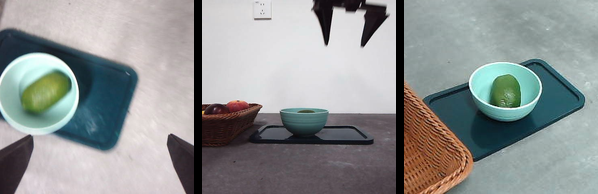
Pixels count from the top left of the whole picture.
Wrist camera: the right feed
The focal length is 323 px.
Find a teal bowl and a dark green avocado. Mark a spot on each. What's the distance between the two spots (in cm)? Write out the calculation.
Teal bowl: at (478, 79), depth ≈ 54.6 cm
Dark green avocado: at (505, 91), depth ≈ 54.1 cm
Difference across the image ≈ 4.9 cm
Depth difference = 54.6 − 54.1 = 0.5 cm
Distance = √(difference across the image² + depth difference²) = √(4.9² + 0.5²) = 4.9 cm
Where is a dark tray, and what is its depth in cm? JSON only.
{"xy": [557, 96], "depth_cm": 61.8}
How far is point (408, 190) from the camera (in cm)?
43.9
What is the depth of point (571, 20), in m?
0.823
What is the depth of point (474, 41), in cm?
70.5
